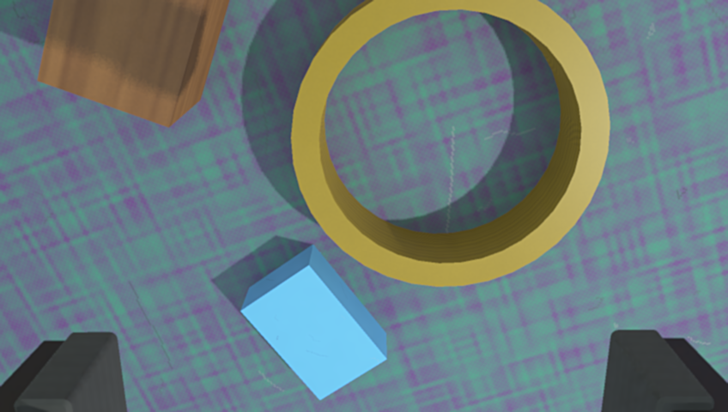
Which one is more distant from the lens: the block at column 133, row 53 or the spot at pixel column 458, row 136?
the spot at pixel column 458, row 136
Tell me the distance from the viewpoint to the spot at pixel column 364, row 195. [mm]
about 232 millimeters
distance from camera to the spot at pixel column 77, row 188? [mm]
about 233 millimeters
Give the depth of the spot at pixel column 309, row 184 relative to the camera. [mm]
about 206 millimeters
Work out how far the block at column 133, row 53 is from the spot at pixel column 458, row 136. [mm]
about 102 millimeters
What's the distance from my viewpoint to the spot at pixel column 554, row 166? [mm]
about 222 millimeters
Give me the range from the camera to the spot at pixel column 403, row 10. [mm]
about 188 millimeters
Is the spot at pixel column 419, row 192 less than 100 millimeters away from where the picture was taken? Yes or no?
no
